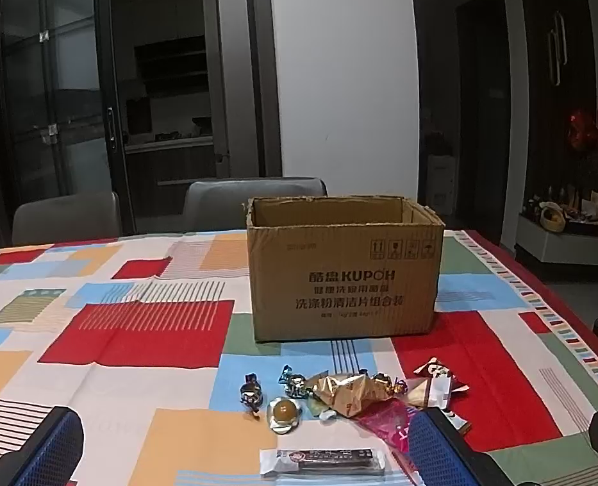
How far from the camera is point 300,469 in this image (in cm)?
28.9

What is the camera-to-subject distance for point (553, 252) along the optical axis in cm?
219.4

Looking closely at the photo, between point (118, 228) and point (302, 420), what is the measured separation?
803 mm

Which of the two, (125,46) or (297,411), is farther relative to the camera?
(125,46)

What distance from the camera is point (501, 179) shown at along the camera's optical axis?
2.87m

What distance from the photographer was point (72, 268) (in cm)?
74.3

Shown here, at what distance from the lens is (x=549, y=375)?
1.329 ft

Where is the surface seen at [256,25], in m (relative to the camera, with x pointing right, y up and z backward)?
(-0.146, 0.911, -1.458)

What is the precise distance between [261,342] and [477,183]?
3.38 meters

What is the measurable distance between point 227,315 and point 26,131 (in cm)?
181.0

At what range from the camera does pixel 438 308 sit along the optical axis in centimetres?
57.0

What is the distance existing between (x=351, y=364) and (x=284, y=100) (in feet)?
4.41

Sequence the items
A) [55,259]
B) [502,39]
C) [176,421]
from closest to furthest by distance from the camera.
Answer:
[176,421], [55,259], [502,39]

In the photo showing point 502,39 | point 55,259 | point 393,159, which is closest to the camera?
point 55,259

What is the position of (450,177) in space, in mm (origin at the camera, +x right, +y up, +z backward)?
(1500, 676, -3678)

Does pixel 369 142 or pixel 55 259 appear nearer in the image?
pixel 55 259

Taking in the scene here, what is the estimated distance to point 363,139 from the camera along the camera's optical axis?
1.63 meters

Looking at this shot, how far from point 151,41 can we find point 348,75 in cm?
268.1

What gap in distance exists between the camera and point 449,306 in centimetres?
57.5

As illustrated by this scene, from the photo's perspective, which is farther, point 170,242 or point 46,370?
point 170,242

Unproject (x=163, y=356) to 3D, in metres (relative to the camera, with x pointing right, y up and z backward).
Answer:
(-0.167, -0.139, -0.454)

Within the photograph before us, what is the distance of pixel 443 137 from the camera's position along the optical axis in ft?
12.01

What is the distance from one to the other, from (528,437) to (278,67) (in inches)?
60.56
